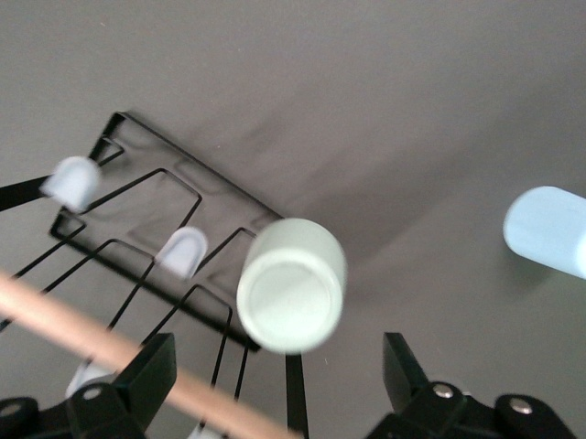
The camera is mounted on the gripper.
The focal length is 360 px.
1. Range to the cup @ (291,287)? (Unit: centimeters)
18.1
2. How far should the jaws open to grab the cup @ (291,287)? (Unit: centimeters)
5.3
